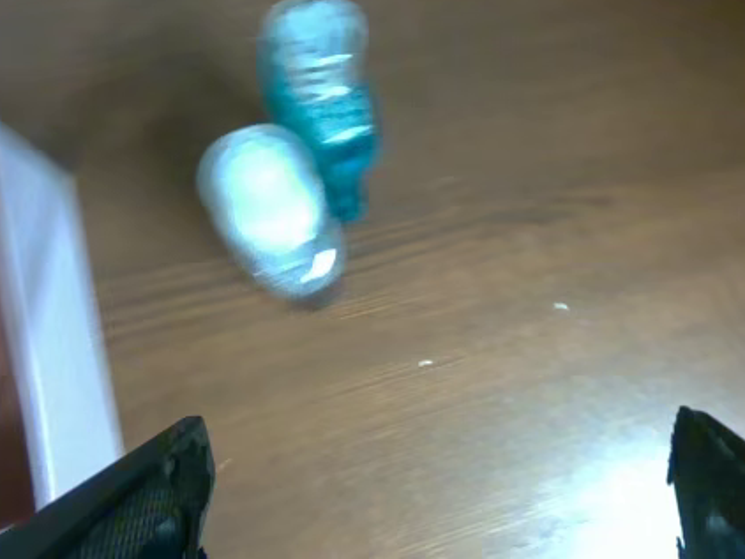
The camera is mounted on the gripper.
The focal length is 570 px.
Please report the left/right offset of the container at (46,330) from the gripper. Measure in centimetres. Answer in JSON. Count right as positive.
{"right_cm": -18.2}
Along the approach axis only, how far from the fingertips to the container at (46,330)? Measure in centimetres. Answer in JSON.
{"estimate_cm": 15.9}
